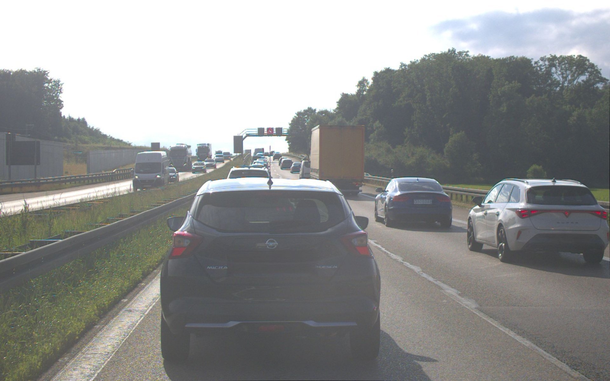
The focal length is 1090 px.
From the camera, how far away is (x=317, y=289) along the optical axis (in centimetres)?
814

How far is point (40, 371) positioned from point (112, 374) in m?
0.52

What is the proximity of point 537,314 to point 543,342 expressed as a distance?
78.2 inches

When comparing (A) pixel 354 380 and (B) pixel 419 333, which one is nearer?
(A) pixel 354 380

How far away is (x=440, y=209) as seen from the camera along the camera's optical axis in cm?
2926

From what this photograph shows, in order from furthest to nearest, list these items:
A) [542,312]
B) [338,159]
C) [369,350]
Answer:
1. [338,159]
2. [542,312]
3. [369,350]

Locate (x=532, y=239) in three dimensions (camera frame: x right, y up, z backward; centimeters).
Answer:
(374, -86, -1775)

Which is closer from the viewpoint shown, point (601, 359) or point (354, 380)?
point (354, 380)

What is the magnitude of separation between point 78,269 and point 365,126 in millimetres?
48151

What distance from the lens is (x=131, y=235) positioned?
17909 millimetres

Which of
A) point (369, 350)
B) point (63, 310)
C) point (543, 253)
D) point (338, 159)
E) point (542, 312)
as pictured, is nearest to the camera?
point (369, 350)

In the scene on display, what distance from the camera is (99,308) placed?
1147 cm

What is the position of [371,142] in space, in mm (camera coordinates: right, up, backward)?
(3838, 2430, -60561)

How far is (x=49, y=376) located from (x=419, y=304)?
18.2ft

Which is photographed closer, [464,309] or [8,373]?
[8,373]

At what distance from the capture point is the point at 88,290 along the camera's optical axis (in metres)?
11.8

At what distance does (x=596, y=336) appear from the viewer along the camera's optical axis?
33.6ft

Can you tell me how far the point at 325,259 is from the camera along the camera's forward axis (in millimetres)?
8240

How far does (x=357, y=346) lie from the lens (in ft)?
31.2

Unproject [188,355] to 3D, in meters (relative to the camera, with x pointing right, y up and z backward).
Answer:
(-0.87, -1.28, -8.29)

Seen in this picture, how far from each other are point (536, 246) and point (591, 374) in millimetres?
9755

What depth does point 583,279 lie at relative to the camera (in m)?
16.0

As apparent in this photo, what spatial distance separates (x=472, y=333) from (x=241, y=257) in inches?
126
